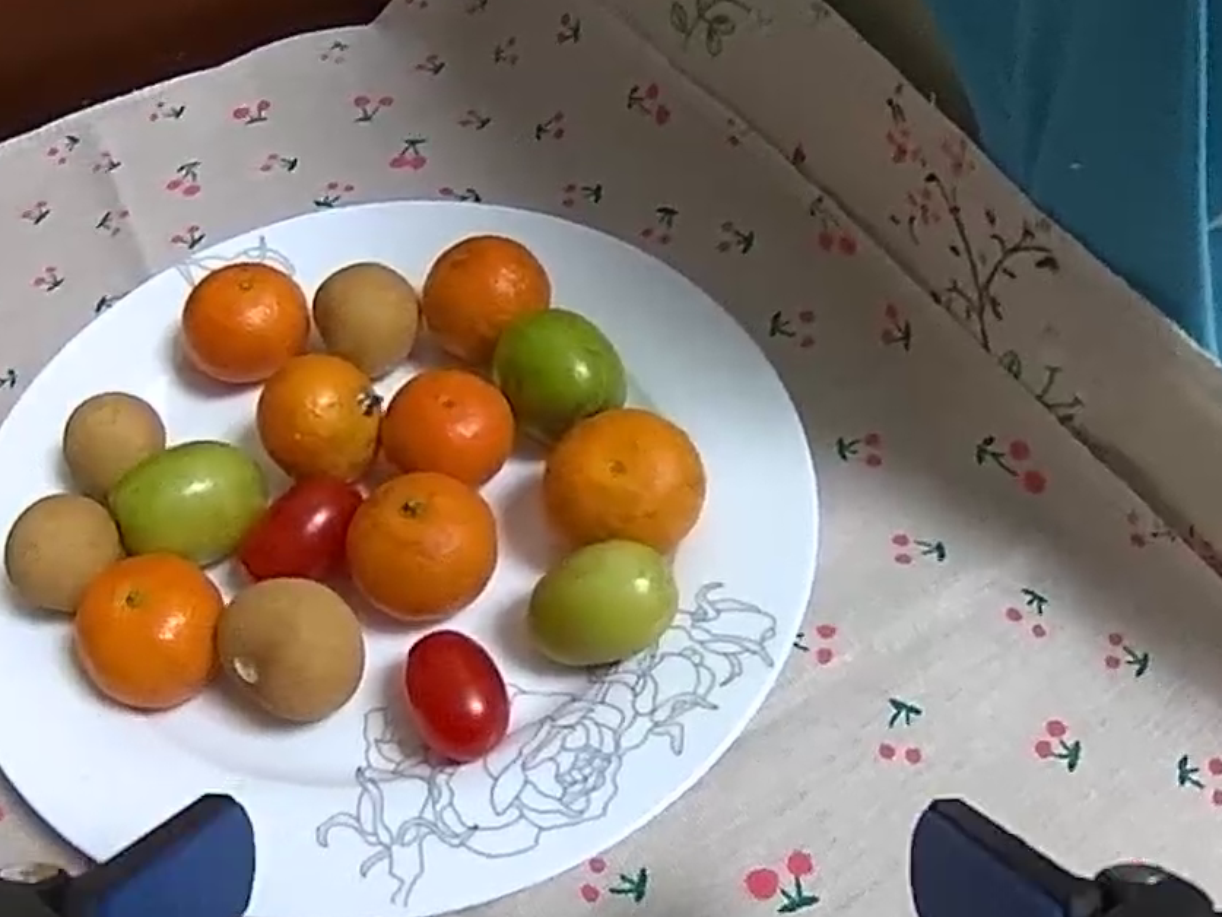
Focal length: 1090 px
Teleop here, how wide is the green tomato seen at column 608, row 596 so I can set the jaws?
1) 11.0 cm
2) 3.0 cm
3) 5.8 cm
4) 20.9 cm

2

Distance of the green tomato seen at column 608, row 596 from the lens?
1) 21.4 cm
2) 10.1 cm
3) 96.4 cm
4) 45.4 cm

1

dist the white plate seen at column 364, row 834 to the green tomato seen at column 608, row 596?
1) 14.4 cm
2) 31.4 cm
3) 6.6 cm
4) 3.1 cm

3

